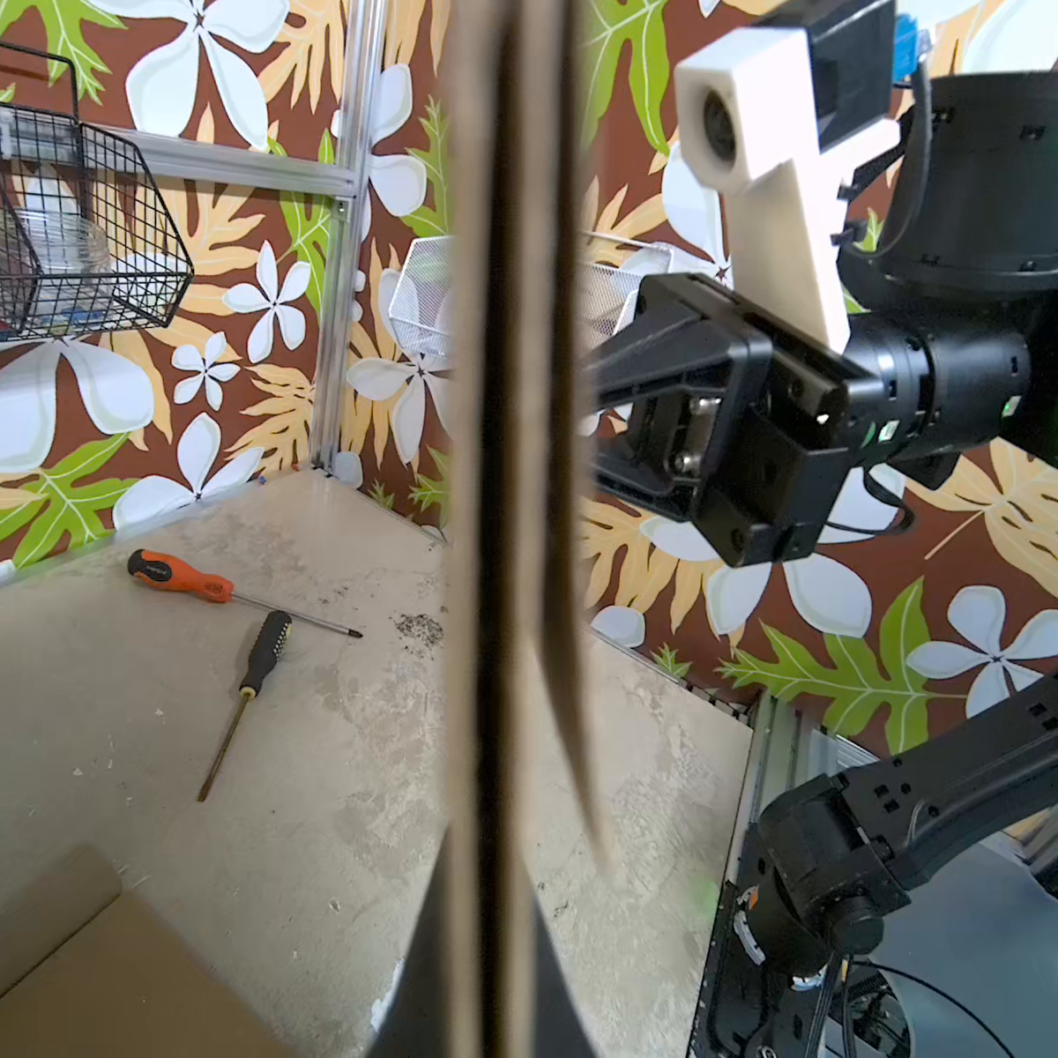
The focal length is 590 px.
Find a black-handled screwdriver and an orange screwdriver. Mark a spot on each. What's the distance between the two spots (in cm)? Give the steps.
Black-handled screwdriver: pixel (275, 629), depth: about 59.8 cm
Orange screwdriver: pixel (158, 570), depth: about 62.8 cm
Difference in the image plane: about 14.5 cm
Depth difference = 62.8 - 59.8 = 3.0 cm
Total distance = sqrt(difference in the image plane^2 + depth difference^2) = sqrt(14.5^2 + 3.0^2) = 14.8 cm
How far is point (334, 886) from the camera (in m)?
0.440
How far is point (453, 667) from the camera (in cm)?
6.5
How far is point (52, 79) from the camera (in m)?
0.493
